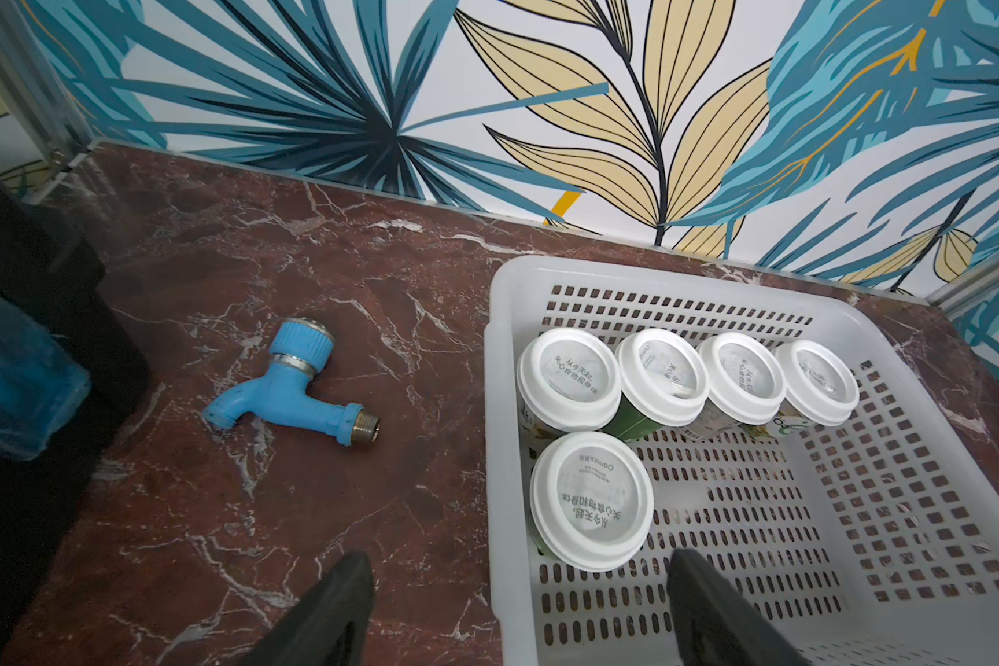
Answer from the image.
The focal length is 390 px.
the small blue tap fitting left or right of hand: left
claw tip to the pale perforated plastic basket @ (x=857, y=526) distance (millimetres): 372
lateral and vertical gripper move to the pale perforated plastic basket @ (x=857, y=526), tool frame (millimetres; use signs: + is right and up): 281, -183
